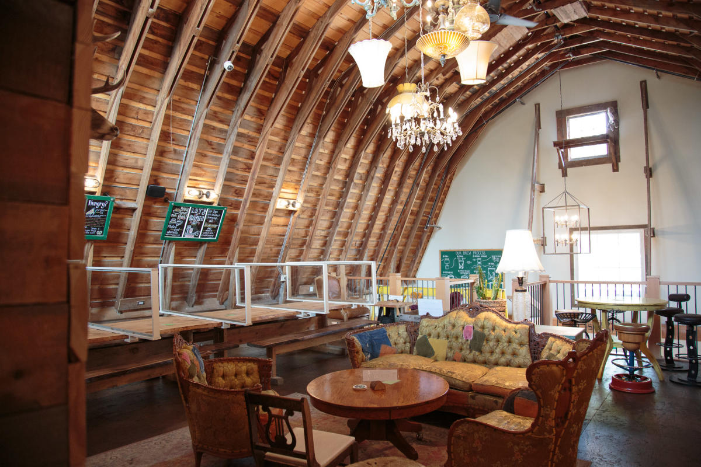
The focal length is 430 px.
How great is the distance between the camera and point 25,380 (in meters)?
0.74

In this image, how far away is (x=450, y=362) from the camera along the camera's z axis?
4285 mm

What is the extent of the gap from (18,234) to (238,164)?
654 cm

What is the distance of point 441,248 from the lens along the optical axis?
481 inches

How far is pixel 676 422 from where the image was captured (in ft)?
12.5

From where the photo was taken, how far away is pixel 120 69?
5.04 metres

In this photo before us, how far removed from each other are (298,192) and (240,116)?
2.12 meters

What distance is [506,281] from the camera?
684cm

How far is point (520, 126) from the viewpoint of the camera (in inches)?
430

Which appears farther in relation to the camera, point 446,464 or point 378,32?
point 378,32

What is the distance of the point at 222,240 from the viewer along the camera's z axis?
7422 mm

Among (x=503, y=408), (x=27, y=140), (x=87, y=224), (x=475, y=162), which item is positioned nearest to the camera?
(x=27, y=140)

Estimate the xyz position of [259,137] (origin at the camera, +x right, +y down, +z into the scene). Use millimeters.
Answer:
(-1505, -1592, 7090)

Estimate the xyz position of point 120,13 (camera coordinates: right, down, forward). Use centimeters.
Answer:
(-276, -264, 512)

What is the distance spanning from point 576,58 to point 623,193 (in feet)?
10.6

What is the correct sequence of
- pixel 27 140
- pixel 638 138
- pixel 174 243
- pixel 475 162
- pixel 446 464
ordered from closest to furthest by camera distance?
1. pixel 27 140
2. pixel 446 464
3. pixel 174 243
4. pixel 638 138
5. pixel 475 162

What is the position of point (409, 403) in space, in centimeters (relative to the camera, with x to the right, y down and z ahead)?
(40, 115, 291)

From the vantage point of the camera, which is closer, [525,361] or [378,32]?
[525,361]

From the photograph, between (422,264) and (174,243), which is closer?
(174,243)

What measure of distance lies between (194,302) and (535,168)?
8.47 metres

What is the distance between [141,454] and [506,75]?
9.16m

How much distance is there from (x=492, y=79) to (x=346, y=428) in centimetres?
834

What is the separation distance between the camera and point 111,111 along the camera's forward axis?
524cm
